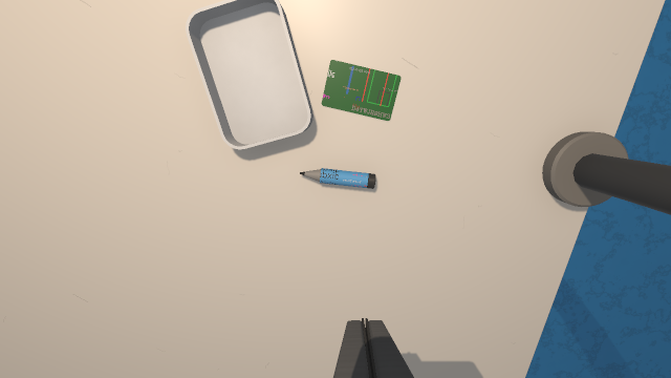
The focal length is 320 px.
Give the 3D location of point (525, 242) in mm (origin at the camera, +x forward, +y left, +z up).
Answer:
(423, -249, -69)

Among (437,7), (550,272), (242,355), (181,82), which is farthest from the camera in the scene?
(242,355)

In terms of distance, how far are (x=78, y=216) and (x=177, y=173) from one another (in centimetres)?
15.4

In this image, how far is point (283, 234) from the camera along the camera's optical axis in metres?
0.430

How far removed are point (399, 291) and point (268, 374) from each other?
233 millimetres

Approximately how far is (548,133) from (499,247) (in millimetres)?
154

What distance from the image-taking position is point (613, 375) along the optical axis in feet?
4.429

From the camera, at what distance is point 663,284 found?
1.255 meters

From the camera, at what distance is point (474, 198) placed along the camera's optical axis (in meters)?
0.413

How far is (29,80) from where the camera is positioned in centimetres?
39.6

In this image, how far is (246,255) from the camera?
0.438 meters

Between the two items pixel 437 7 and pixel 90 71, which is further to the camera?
pixel 90 71

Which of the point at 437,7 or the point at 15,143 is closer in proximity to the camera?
the point at 437,7

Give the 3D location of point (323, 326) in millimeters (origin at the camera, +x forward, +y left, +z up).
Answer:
(459, 17, -194)

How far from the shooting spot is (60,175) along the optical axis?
1.381 ft

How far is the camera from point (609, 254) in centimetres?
123.5

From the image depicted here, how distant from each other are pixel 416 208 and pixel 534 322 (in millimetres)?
237
